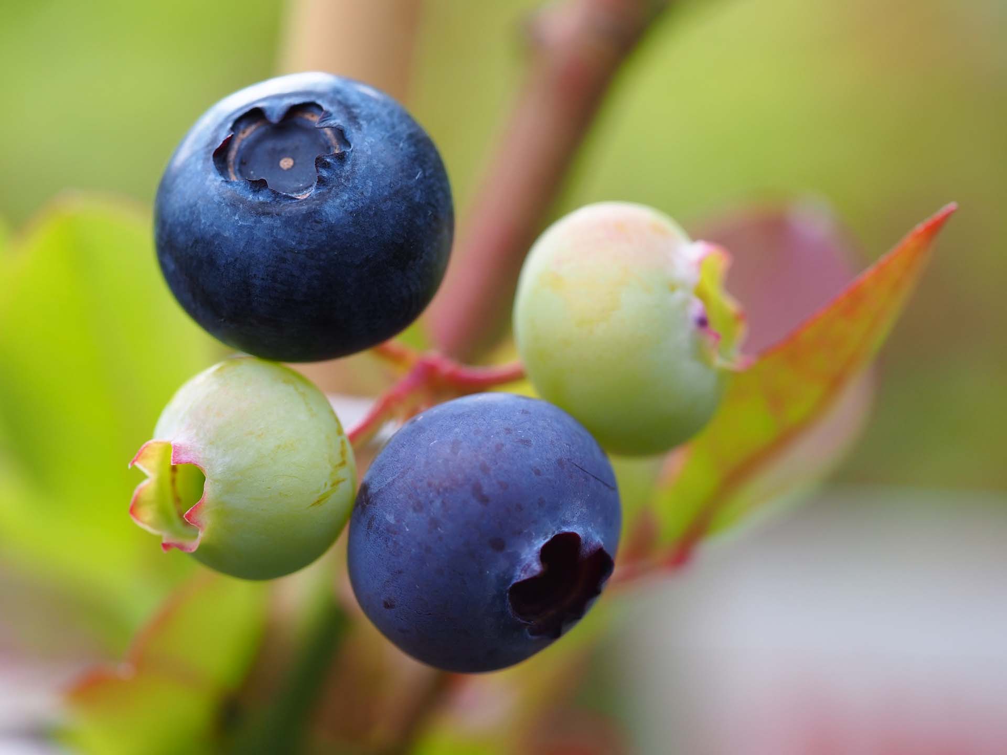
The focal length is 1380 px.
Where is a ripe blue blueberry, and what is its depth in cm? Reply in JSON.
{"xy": [305, 218], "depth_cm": 6.3}
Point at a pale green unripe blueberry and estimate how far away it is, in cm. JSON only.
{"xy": [622, 325], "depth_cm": 6.9}
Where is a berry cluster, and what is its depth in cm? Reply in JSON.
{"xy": [456, 472], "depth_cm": 6.2}
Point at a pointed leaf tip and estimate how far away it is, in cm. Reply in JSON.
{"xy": [784, 409], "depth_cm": 8.1}
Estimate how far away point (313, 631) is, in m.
0.09
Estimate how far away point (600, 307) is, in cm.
6.9
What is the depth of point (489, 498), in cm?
6.2
